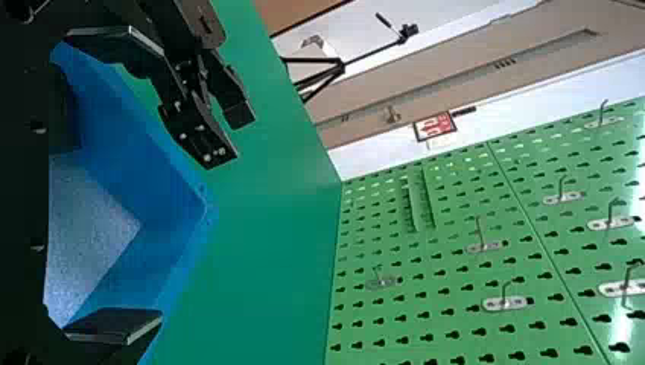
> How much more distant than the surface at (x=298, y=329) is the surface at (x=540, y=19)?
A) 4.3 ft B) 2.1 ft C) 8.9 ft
A
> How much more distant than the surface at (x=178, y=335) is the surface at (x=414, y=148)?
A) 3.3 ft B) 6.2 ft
A
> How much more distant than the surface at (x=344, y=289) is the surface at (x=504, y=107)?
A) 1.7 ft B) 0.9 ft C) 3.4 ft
A
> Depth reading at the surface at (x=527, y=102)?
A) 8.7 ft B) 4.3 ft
B
